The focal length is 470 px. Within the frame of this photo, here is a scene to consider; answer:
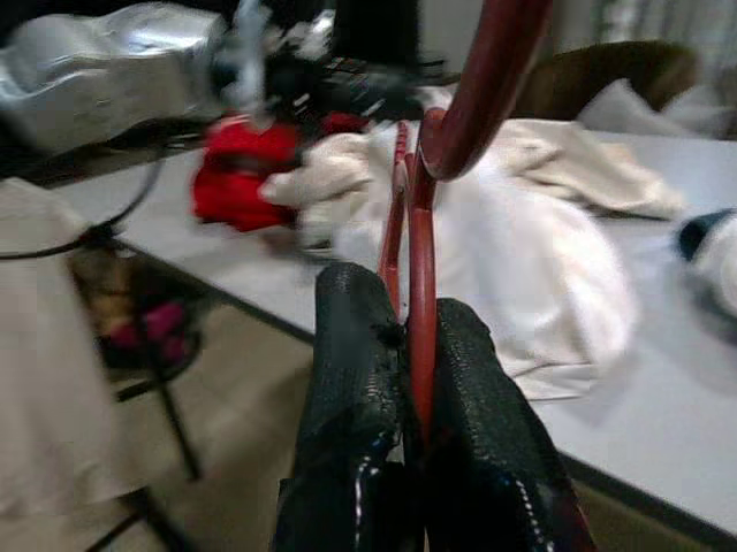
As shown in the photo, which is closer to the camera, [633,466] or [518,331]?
[633,466]

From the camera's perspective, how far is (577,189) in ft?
1.616

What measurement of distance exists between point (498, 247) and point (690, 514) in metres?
0.191

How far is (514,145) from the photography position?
0.513m

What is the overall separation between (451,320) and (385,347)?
0.59 inches

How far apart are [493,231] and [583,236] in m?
0.064

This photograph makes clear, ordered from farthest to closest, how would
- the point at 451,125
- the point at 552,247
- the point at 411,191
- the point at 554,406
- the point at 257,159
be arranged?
the point at 257,159, the point at 552,247, the point at 554,406, the point at 411,191, the point at 451,125

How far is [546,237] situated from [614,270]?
5.3 cm

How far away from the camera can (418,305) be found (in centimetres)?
7.4

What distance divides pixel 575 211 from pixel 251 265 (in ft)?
0.973

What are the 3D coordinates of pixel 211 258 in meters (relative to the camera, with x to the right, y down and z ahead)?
(-0.164, -0.017, 0.480)

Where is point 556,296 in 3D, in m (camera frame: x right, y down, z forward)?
(0.126, 0.014, 0.311)

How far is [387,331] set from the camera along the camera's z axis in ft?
0.233

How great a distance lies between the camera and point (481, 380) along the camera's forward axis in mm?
64

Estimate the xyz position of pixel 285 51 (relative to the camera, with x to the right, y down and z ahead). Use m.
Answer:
(-0.054, -0.144, 0.296)

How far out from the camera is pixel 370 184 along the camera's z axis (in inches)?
17.68

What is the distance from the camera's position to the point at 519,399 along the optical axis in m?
0.064

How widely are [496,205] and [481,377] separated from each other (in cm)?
32.0

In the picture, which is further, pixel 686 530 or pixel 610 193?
pixel 610 193

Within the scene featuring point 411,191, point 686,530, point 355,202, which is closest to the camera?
point 411,191

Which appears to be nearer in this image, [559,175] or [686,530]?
[686,530]

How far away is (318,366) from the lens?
66mm

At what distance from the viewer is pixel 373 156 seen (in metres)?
0.448
